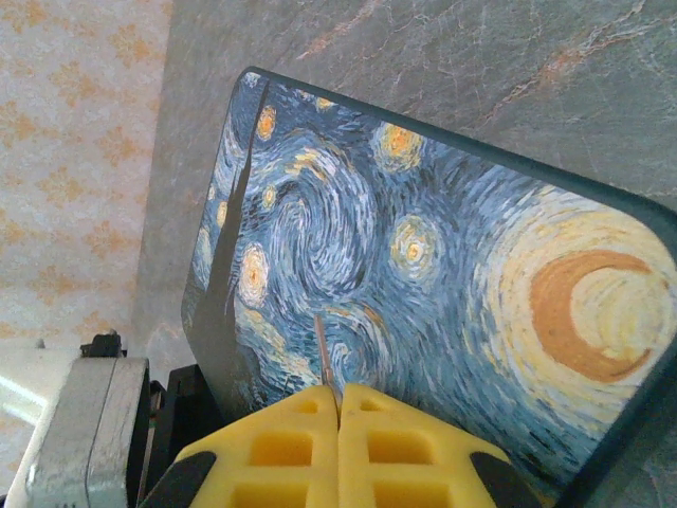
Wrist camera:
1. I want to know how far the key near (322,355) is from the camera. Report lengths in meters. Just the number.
0.116
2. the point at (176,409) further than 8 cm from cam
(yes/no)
Yes.
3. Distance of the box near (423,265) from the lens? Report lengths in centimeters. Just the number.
8.9
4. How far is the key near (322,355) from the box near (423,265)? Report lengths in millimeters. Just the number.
44
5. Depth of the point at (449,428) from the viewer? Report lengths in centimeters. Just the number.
7.2
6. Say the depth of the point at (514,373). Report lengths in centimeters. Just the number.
7.1
